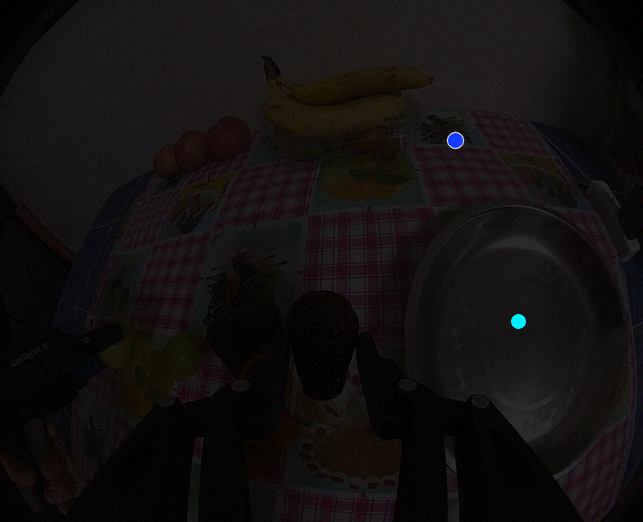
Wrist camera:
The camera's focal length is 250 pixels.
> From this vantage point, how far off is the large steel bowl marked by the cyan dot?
0.153 metres.
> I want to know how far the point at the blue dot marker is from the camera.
0.269 metres.
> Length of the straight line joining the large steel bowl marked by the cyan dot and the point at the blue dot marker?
0.256 metres.
